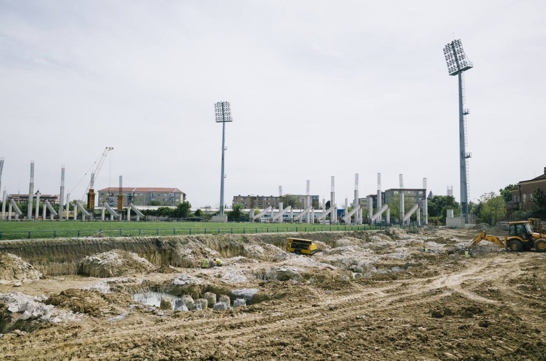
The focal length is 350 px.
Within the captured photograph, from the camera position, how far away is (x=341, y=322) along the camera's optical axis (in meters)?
11.6

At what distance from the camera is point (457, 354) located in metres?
8.79

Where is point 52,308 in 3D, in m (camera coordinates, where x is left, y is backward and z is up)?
(7.93, -12.73, -4.61)

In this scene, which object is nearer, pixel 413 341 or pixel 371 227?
pixel 413 341

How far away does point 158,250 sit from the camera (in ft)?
90.8

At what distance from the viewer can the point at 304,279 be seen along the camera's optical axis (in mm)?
21219

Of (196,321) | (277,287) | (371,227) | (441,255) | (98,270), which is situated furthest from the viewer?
(371,227)

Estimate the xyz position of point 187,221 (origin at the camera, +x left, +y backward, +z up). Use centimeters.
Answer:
(1786, -7388, -862)

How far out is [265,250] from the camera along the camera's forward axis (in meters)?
33.1

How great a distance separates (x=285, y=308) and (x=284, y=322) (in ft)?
5.94

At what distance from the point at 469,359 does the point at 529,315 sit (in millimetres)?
5279

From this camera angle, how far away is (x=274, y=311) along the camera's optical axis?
1307 centimetres

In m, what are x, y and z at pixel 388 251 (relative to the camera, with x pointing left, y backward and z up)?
(-11.45, -35.22, -7.09)

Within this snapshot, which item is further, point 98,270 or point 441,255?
point 441,255

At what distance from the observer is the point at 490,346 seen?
9.20 metres

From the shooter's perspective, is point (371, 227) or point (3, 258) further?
point (371, 227)

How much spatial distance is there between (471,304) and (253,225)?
4787cm

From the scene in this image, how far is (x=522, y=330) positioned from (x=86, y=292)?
15740mm

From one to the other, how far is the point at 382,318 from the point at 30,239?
76.1 feet

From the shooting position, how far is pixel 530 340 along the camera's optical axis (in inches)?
373

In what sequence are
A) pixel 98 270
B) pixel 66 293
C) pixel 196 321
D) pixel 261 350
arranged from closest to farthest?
pixel 261 350, pixel 196 321, pixel 66 293, pixel 98 270

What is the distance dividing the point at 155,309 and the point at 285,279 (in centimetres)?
946

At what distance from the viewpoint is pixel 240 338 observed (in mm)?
10234
